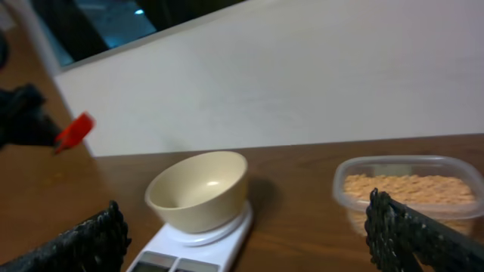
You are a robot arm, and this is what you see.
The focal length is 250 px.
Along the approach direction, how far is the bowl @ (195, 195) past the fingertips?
About 11.8 in along the axis.
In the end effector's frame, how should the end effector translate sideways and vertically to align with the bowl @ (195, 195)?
Go 3.3 in left and 8.8 in down.
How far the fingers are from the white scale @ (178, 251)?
Close to 12.6 in.
